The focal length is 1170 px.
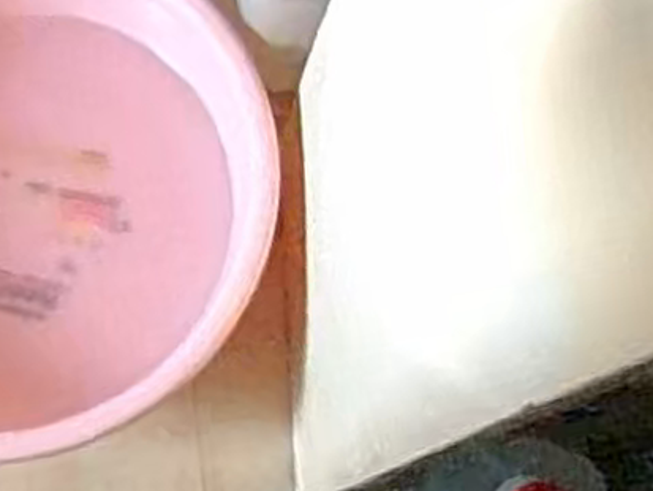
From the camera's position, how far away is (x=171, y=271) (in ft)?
3.817

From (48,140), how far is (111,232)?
11.4 cm

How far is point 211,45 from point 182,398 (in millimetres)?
350

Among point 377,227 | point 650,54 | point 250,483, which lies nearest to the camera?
point 650,54

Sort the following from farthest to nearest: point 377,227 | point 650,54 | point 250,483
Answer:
point 250,483, point 377,227, point 650,54

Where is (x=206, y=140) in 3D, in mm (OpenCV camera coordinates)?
(-120, -105, 1171)

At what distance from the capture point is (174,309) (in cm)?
115.3

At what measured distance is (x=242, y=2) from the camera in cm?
105.1

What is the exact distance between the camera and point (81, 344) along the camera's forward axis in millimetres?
1146

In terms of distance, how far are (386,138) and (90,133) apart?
1.255 ft

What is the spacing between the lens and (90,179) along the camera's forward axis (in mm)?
1184

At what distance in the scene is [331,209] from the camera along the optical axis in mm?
970

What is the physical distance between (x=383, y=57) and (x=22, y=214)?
0.466 m

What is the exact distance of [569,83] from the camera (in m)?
0.841

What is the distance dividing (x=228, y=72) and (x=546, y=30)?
0.410m

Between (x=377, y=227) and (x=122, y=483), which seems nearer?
(x=377, y=227)

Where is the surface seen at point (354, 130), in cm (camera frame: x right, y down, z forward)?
(2.2, -9.1, 93.5)

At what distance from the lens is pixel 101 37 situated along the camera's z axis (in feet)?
3.819

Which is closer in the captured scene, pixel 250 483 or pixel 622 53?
pixel 622 53

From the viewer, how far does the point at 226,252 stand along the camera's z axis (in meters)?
1.158

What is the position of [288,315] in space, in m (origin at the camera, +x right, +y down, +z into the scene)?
(-0.038, 0.070, 1.164)

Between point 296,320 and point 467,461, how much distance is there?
22.3 centimetres

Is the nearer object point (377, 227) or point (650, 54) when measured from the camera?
point (650, 54)
